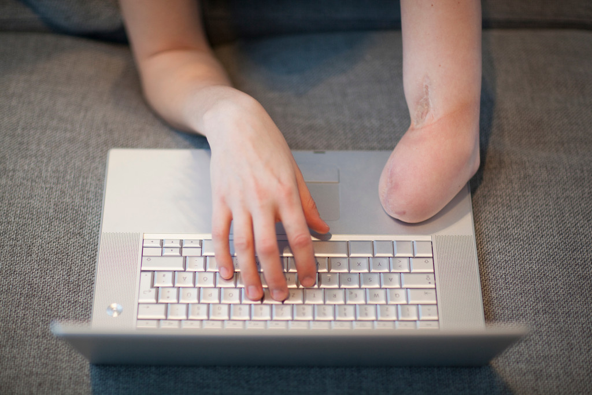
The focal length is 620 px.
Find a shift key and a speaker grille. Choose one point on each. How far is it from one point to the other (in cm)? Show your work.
Shift key: pixel (162, 263), depth ≈ 58.6 cm
Speaker grille: pixel (458, 281), depth ≈ 58.5 cm
Difference in the image plane ≈ 28.0 cm
Depth difference = 58.6 - 58.5 = 0.1 cm
Straight-line distance = √(difference in the image plane² + depth difference²) = √(28.0² + 0.1²) = 28.0 cm
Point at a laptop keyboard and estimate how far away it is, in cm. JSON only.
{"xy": [321, 305], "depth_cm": 57.0}
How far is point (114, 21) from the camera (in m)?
0.747
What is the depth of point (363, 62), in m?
0.758
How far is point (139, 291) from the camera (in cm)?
57.6
